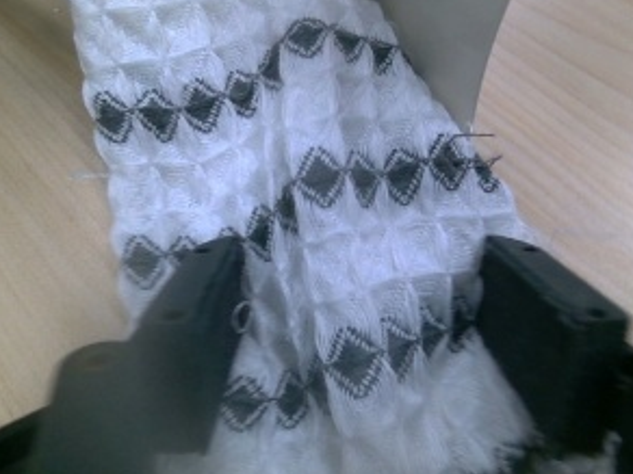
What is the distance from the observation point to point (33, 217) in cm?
12.0

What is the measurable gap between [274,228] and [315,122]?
0.078 ft

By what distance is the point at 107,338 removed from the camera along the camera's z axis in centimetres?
10.5

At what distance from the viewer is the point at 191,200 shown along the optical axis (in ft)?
0.327

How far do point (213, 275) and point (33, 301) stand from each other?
58mm

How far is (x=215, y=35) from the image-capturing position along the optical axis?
110 millimetres

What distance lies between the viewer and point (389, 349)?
0.085 m

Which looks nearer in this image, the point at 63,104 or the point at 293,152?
the point at 293,152

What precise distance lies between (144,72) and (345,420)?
0.282 feet

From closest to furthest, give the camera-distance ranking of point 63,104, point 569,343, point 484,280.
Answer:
point 569,343 → point 484,280 → point 63,104

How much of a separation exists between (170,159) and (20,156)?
0.056m

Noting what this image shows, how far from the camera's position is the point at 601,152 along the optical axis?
146 millimetres

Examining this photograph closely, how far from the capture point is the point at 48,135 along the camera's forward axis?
0.133m

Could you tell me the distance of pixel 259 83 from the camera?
105mm

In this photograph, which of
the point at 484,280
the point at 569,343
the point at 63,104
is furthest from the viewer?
the point at 63,104

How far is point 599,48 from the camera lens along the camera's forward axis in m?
0.169

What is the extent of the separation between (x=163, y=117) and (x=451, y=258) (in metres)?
0.069

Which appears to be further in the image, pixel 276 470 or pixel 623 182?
pixel 623 182

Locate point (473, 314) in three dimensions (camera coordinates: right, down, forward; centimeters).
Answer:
(3.1, 1.6, 9.3)

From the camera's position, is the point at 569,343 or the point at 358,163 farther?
the point at 358,163

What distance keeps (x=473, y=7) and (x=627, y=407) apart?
0.078 metres

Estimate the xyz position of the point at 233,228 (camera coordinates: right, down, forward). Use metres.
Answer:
(-0.017, -0.002, 0.097)

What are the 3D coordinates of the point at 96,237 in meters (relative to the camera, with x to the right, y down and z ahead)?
(-0.054, 0.000, 0.115)
